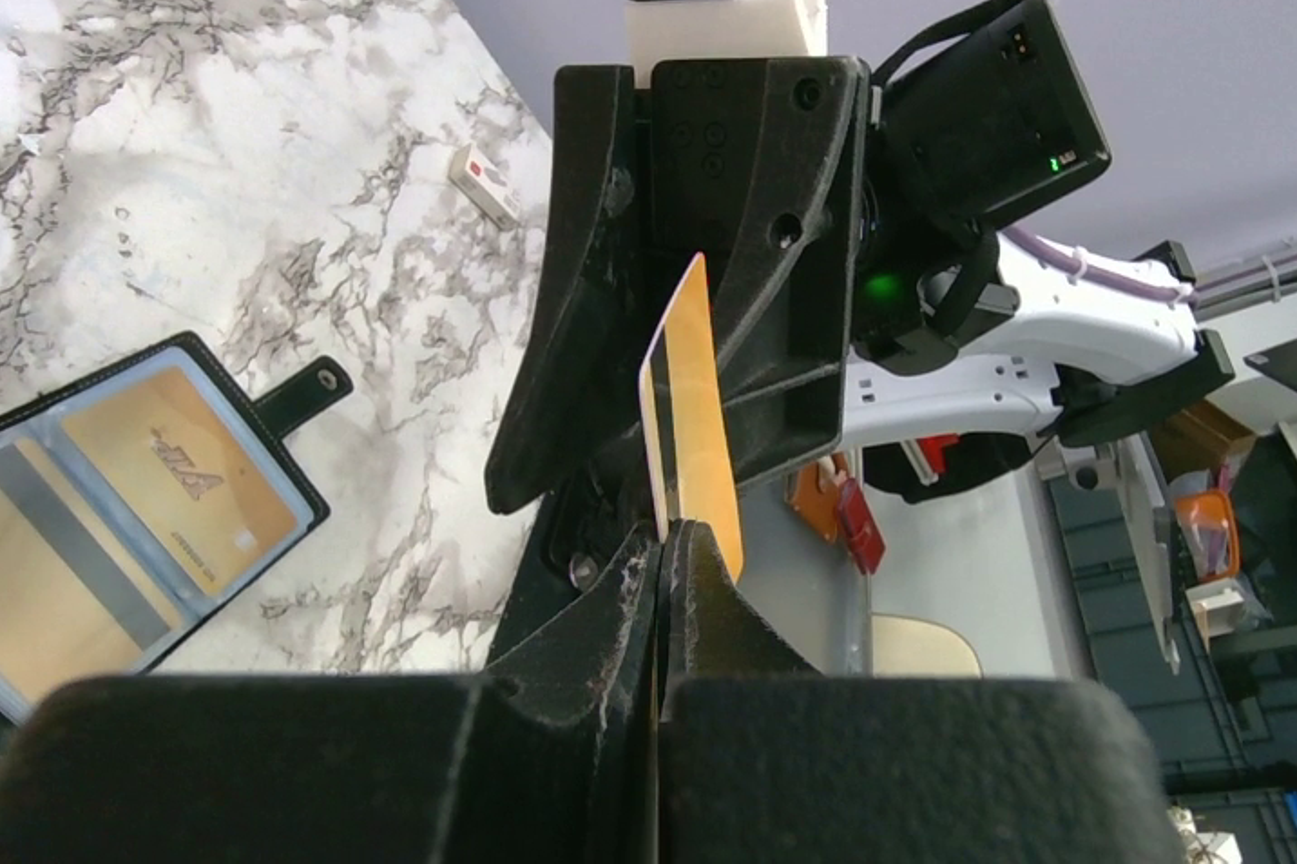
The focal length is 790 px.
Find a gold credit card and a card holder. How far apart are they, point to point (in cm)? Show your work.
Gold credit card: at (151, 437), depth ≈ 31.1 cm
Card holder: at (124, 497), depth ≈ 29.7 cm
Gap in the image plane ≈ 2.3 cm
Depth gap = 31.1 - 29.7 = 1.4 cm
Total distance = sqrt(gap in the image plane^2 + depth gap^2) = sqrt(2.3^2 + 1.4^2) = 2.7 cm
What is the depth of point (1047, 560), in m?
2.581
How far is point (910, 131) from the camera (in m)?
0.263
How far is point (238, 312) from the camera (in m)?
0.372
